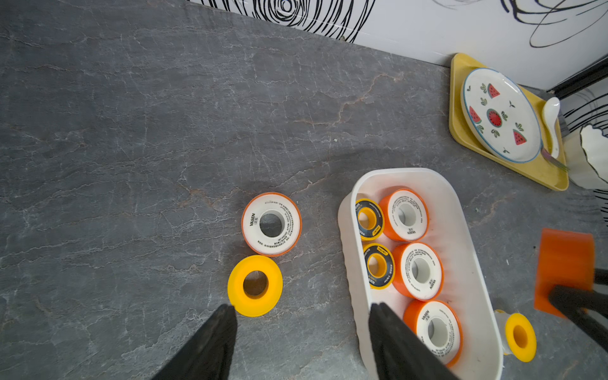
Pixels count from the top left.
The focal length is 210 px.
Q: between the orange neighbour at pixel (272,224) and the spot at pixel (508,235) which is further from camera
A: The spot at pixel (508,235) is further.
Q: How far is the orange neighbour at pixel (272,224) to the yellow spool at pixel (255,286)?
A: Somewhere around 2.8 inches.
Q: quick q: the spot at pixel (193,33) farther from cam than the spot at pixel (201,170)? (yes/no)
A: yes
